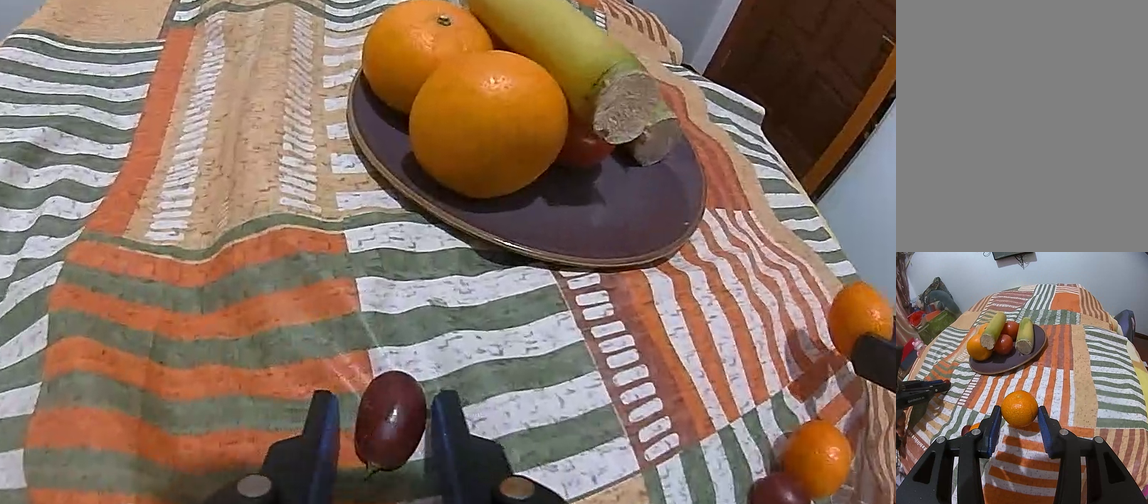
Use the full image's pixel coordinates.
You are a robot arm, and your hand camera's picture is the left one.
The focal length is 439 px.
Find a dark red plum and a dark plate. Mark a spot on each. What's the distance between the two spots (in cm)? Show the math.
Dark red plum: pixel (390, 429), depth ≈ 11.1 cm
Dark plate: pixel (601, 219), depth ≈ 17.8 cm
Offset across the image ≈ 11.7 cm
Depth offset = 17.8 - 11.1 = 6.7 cm
Distance = √(offset across the image² + depth offset²) = √(11.7² + 6.7²) = 13.5 cm
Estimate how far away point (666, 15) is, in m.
1.332
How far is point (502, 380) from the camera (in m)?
0.131
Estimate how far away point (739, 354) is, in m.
0.140
